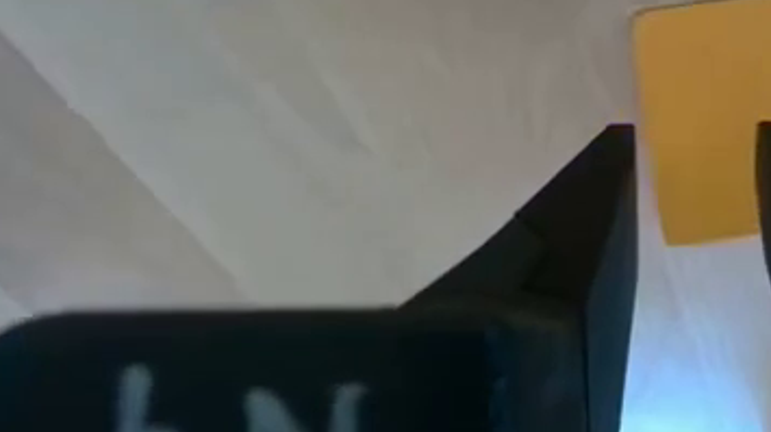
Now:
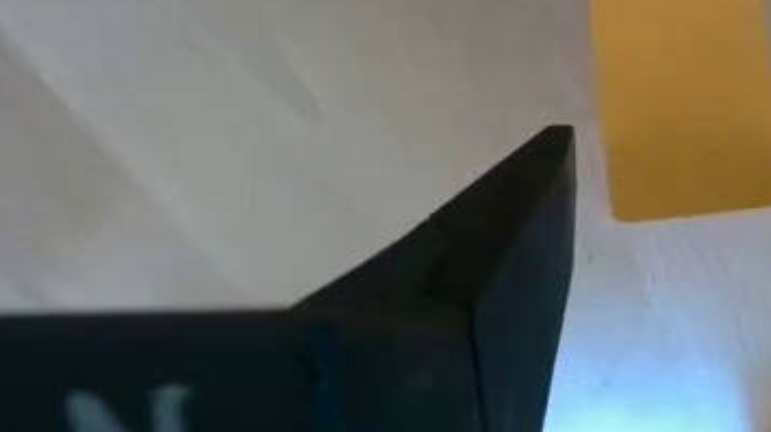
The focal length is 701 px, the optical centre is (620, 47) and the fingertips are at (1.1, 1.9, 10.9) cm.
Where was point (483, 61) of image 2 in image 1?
[526, 96]
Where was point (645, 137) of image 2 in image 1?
[695, 167]
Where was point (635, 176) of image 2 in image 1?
[679, 202]
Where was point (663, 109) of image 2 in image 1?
[710, 139]
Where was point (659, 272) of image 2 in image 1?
[693, 292]
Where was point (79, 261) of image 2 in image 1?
[92, 283]
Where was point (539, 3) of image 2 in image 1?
[581, 38]
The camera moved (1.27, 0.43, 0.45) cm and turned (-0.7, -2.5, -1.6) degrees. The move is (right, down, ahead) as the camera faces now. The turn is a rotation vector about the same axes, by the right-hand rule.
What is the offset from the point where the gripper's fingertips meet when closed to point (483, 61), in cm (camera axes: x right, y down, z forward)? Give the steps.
In image 1: (526, 96)
Lens distortion: small
With the camera's turn undone = (526, 96) rotated by (0.7, 2.5, 1.6) degrees = (556, 85)
Parallax in x = 556 − 483 = 73 px
Pixels from centre = 556 − 620 = -64 px
Depth = (focal length × move right − pixels from centre × move ahead) ÷ parallax = (701 × 1.27 − (-64) × 0.45) ÷ 73 = (890.27 − (-28.8)) ÷ 73 = 919.07 ÷ 73 = 12.6 cm
Right of the camera = (x − centre x) × depth ÷ focal length = (483 − 620) × 12.6 ÷ 701 = -2.5 cm
Down from the camera = (y − centre y) × depth ÷ focal length = (61 − 47) × 12.6 ÷ 701 = 0.3 cm
From the fingertips = (right, down, depth) − fingertips = (-2.5, 0.3, 12.6) − (1.1, 1.9, 10.9) = (-3.6, -1.6, 1.7) cm
Between the fingers? no
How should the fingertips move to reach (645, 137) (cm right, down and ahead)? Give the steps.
In image 1: (695, 167)
Lens distortion: small
With the camera's turn undone = (695, 167) rotated by (0.7, 2.5, 1.6) degrees = (723, 161)
Parallax in x = 723 − 645 = 78 px
Pixels from centre = 723 − 620 = 103 px
Depth = (focal length × move right − pixels from centre × move ahead) ÷ parallax = (701 × 1.27 − 103 × 0.45) ÷ 78 = (890.27 − 46.35) ÷ 78 = 843.92 ÷ 78 = 10.8 cm
Right of the camera = (x − centre x) × depth ÷ focal length = (645 − 620) × 10.8 ÷ 701 = 0.4 cm
Down from the camera = (y − centre y) × depth ÷ focal length = (137 − 47) × 10.8 ÷ 701 = 1.4 cm
From the fingertips = (right, down, depth) − fingertips = (0.4, 1.4, 10.8) − (1.1, 1.9, 10.9) = (-0.7, -0.5, -0.1) cm
Between the fingers? yes
